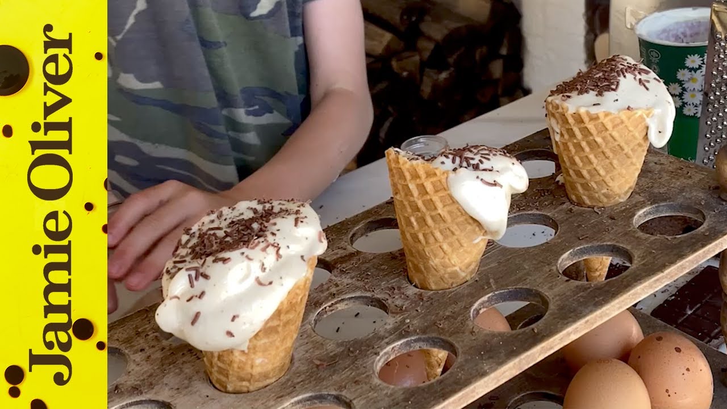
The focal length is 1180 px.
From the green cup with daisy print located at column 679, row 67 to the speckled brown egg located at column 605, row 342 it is 25.7 centimeters.
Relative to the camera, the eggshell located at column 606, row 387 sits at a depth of 66.1 centimeters.
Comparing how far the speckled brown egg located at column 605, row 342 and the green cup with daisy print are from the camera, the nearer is the speckled brown egg.
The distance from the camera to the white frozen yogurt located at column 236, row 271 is 55.1 centimeters.
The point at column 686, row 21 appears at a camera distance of 91.6 centimeters.
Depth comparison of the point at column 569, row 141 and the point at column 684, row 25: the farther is the point at column 684, row 25.
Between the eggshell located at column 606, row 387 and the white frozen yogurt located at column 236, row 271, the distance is 23.4 centimeters.
